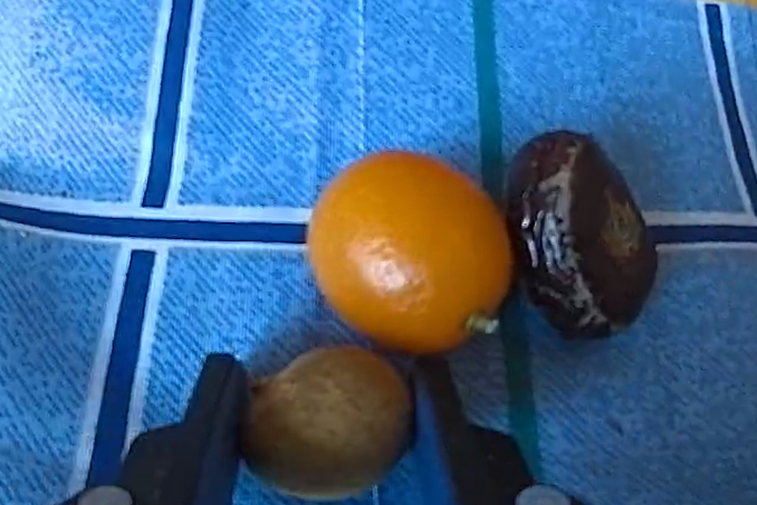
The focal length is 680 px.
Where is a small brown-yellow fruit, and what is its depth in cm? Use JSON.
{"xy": [329, 423], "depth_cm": 10.2}
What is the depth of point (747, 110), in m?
0.172
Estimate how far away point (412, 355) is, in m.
0.119
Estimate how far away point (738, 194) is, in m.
0.159
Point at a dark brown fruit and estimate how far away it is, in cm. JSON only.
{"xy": [581, 234], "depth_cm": 12.0}
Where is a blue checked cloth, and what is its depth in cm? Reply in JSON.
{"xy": [232, 66], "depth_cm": 16.5}
